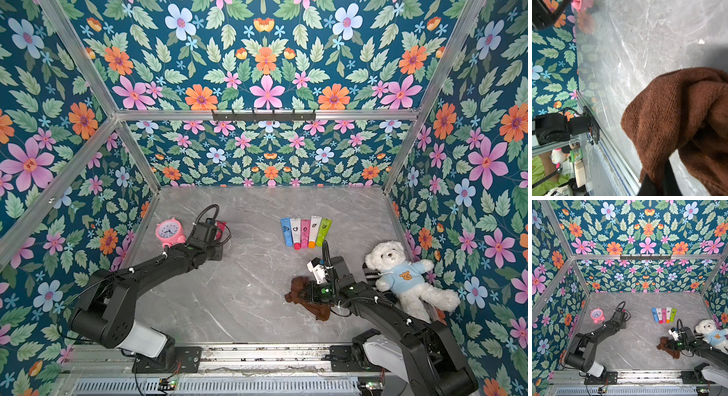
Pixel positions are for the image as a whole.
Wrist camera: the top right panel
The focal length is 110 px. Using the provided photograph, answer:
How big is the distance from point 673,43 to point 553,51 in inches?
28.45

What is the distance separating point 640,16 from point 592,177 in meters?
0.665

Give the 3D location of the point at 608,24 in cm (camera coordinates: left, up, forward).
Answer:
(4.7, 16.0, 27.3)

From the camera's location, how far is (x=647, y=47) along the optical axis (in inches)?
6.31

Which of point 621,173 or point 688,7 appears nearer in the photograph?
point 688,7

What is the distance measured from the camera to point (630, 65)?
207 mm

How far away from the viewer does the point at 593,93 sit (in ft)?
1.478

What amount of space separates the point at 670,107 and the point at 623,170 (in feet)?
0.887

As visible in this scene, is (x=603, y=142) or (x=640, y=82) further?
(x=603, y=142)

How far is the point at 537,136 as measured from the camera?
38.7cm

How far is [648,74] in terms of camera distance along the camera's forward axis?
16.5 cm

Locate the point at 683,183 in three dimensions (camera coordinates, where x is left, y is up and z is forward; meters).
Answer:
(-0.067, -0.100, 0.128)

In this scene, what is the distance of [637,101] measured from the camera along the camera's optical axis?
81mm

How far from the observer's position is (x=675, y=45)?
0.118m

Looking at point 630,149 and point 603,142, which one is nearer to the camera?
point 630,149

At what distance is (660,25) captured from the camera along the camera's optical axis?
13.4cm

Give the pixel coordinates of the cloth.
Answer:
[715, 118]

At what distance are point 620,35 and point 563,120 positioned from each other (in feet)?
1.107
